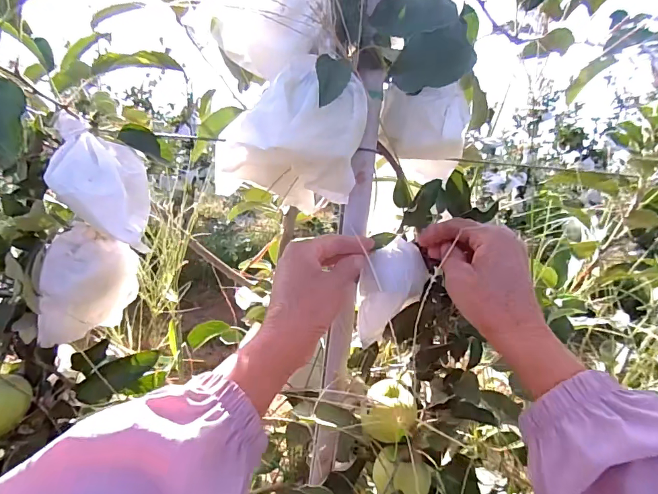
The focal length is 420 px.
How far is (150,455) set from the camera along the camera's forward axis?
20.6 centimetres

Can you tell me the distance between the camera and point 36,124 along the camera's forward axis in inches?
14.41

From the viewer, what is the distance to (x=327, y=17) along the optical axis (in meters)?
0.33

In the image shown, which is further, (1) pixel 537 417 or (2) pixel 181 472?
(1) pixel 537 417

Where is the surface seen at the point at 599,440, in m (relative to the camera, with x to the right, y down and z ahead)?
(0.150, 0.107, 0.232)

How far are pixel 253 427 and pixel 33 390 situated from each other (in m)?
0.29

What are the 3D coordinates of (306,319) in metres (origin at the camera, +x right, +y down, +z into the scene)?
(-0.017, 0.054, 0.312)

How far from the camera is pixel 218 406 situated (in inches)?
9.60

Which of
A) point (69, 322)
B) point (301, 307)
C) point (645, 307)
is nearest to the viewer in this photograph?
point (301, 307)

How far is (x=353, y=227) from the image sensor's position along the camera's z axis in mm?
420

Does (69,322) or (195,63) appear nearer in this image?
(69,322)

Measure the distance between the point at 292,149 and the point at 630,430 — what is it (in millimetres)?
287

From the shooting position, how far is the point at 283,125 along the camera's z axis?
1.108 feet

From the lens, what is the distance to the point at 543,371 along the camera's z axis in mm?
283

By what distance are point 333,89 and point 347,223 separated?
0.15 metres

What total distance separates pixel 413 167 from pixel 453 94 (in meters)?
0.08

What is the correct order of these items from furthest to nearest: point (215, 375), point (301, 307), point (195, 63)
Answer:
point (195, 63)
point (301, 307)
point (215, 375)

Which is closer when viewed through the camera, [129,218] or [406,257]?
[129,218]

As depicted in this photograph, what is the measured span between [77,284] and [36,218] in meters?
0.07

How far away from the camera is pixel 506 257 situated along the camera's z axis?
1.047 feet

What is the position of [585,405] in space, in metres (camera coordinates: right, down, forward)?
(0.153, 0.094, 0.251)

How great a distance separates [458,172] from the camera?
0.49 metres

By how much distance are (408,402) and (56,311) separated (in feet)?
1.17
